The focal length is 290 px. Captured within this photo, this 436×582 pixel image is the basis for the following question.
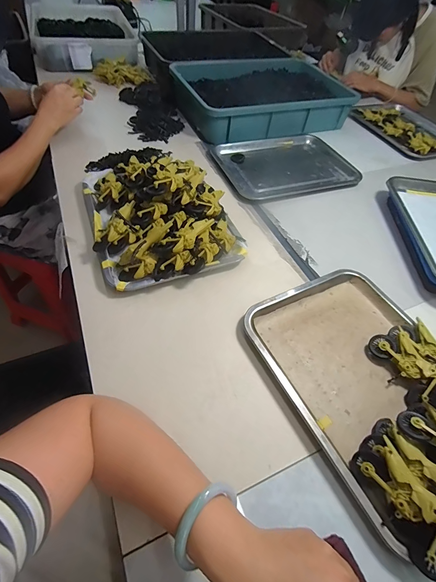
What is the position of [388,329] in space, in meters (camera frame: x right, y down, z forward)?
(0.281, 0.063, 0.480)

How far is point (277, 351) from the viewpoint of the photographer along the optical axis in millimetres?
447

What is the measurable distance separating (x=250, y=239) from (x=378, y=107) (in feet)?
2.986

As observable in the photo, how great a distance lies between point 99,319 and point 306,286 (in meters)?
0.349

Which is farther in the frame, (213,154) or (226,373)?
(213,154)

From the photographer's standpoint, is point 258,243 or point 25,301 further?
point 25,301

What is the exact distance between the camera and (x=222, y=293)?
20.18 inches

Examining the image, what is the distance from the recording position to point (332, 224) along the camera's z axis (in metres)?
0.661

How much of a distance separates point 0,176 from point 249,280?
2.003 ft

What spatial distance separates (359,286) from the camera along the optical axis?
21.02 inches

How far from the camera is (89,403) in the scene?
301mm

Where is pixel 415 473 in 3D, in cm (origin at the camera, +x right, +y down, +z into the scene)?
(22.0, 20.3, 32.4)

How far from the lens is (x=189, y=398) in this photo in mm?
398

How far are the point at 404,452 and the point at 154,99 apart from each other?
3.518ft

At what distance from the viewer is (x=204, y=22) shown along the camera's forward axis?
5.059 ft

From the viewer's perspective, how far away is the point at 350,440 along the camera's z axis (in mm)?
371

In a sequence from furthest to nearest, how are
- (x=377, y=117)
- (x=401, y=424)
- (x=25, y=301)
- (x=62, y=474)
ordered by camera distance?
(x=25, y=301), (x=377, y=117), (x=401, y=424), (x=62, y=474)

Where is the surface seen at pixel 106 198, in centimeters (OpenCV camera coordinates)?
(-22.7, -18.8, 59.4)

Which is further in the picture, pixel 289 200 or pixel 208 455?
pixel 289 200

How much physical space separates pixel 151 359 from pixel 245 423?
16.1 cm

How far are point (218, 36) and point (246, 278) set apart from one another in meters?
1.289

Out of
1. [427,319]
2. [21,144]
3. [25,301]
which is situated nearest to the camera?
[427,319]

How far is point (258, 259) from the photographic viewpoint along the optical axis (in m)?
0.567
